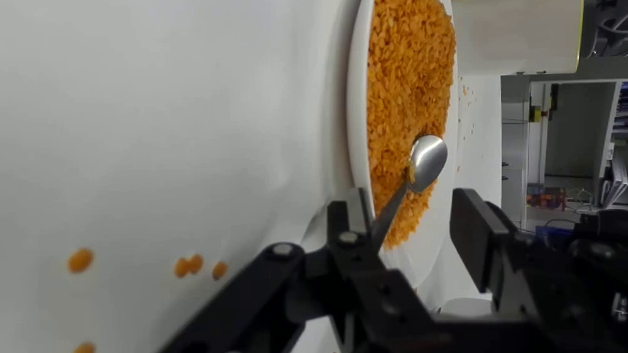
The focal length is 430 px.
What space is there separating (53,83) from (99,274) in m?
0.04

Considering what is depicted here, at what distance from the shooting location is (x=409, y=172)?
23.2 centimetres

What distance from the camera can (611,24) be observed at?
44.03 inches

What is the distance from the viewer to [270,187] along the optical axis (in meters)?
0.13

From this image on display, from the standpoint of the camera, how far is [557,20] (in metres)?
0.28

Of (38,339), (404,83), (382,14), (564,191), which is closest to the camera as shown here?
(38,339)

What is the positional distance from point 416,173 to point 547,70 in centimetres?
15.9

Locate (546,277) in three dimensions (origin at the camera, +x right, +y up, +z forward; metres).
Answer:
(0.055, -0.024, 0.101)

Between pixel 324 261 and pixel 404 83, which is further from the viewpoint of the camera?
pixel 404 83

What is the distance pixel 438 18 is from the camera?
220mm

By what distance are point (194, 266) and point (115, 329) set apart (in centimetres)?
2.3

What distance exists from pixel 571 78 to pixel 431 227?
2.28 metres

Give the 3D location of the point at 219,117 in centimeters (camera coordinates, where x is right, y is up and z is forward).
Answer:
(-2.4, 1.5, 11.2)

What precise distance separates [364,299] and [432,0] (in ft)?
0.57

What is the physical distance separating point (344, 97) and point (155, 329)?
0.381ft

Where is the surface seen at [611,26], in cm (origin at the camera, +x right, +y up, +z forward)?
(79.3, 40.0, 111.7)

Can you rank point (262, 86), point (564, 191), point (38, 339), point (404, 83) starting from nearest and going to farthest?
point (38, 339) → point (262, 86) → point (404, 83) → point (564, 191)

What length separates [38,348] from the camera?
75 mm

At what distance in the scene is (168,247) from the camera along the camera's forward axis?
3.91 inches

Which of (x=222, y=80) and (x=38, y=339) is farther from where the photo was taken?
(x=222, y=80)

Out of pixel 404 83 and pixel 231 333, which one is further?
pixel 404 83

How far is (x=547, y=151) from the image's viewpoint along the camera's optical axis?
2658 mm

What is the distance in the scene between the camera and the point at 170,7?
0.10m
